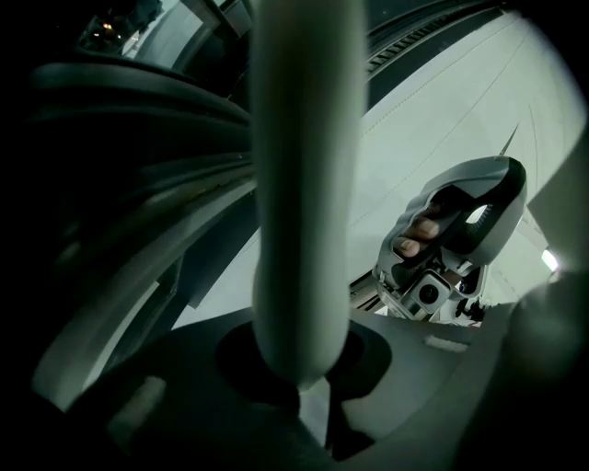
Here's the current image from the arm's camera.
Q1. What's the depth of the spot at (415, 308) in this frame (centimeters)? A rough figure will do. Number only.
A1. 10

